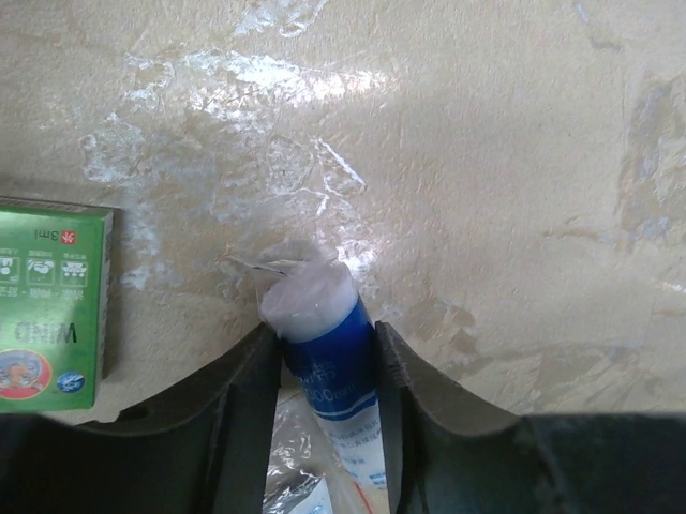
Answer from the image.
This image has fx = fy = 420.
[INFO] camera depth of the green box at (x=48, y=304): 11.0 cm
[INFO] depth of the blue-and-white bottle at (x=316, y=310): 12.7 cm
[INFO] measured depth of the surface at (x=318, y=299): 12.9 cm
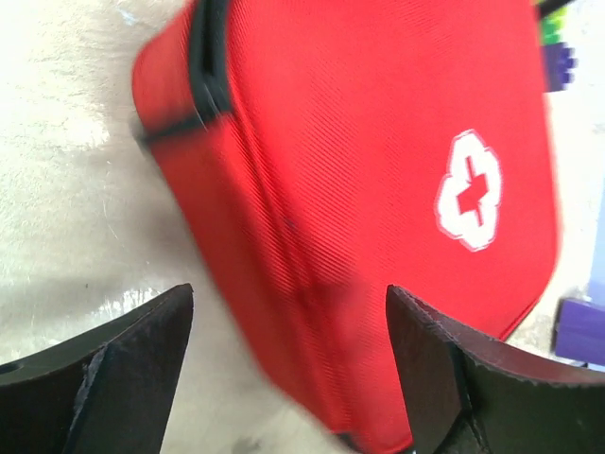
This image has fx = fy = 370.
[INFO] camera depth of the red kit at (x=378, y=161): 16.2 cm
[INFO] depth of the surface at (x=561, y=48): 33.7 cm
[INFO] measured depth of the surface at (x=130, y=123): 18.9 cm
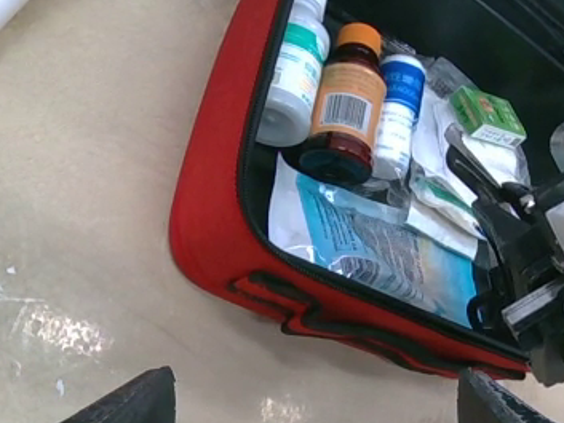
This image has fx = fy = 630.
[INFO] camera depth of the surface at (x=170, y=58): 37.3 cm
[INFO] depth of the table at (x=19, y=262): 30.3 cm
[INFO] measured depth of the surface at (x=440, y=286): 40.6 cm
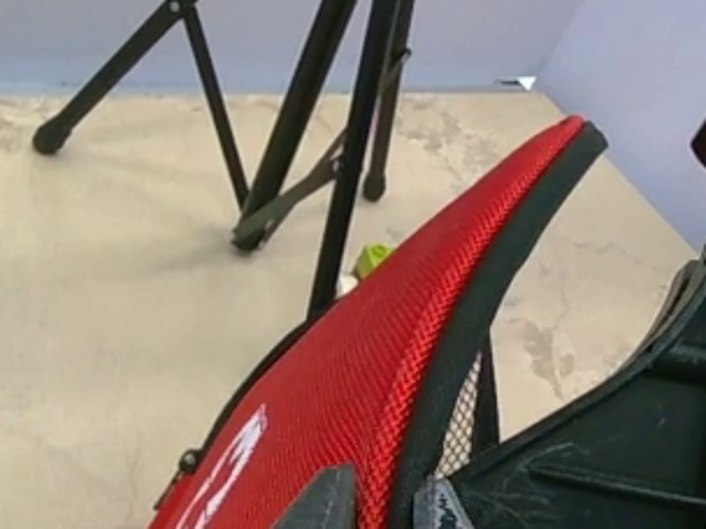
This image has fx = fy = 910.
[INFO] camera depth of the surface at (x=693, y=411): 23.1 cm
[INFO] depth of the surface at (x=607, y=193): 88.6 cm
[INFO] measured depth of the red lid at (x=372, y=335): 16.8 cm
